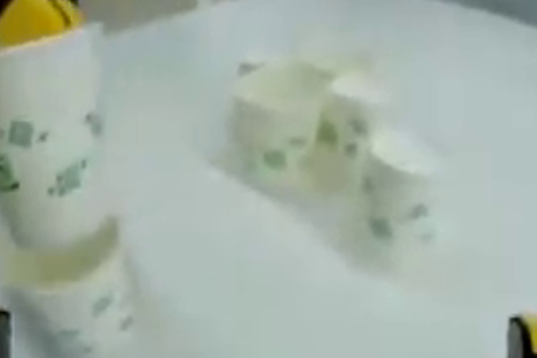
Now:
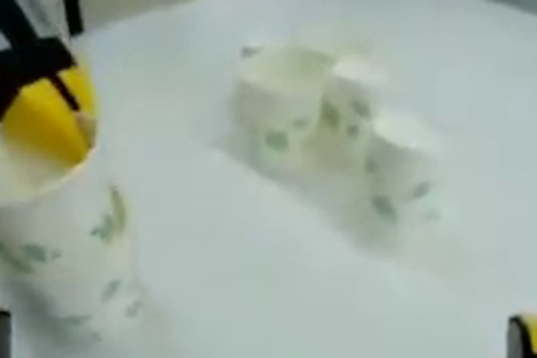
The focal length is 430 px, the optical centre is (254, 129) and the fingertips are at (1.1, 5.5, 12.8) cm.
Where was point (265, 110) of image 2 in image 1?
[262, 128]
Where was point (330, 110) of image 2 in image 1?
[327, 128]
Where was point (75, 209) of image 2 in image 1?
[71, 217]
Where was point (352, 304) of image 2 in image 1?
[347, 324]
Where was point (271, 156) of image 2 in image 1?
[268, 175]
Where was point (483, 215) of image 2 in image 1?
[481, 233]
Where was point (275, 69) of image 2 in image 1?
[273, 87]
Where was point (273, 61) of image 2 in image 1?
[271, 78]
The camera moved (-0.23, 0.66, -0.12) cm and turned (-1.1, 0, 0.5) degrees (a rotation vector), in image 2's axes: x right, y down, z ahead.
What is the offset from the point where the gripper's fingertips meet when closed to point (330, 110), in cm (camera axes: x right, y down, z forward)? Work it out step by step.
Match in image 1: (327, 128)
Lens distortion: small
Corrected for the turn = (327, 128) rotated by (1.1, 0, -0.5) degrees = (327, 119)
Disparity in y = 119 - 110 = 9 px, too small to triangulate
Depth by eye ≈ 33.6 cm
Right of the camera = (x - centre x) · depth / focal length = (330 - 254) · 33.6 / 430 = 5.9 cm
Down from the camera = (y - centre y) · depth / focal length = (110 - 129) · 33.6 / 430 = -1.5 cm
From the fingertips = (right, down, depth) - fingertips = (5.9, -1.5, 33.6) - (1.1, 5.5, 12.8) = (4.8, -7.0, 20.8) cm
If I closed now, would that point be between the fingertips? no
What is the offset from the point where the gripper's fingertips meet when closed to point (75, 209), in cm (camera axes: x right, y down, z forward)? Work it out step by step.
Match in image 1: (71, 217)
Lens distortion: too large to triangulate
Depth by eye ≈ 15.7 cm
Right of the camera ≈ -7.1 cm
Down from the camera ≈ 3.1 cm
From the fingertips = (right, down, depth) - fingertips = (-7.1, 3.1, 15.7) - (1.1, 5.5, 12.8) = (-8.2, -2.4, 2.9) cm
If I closed now, would that point be between the fingertips? no
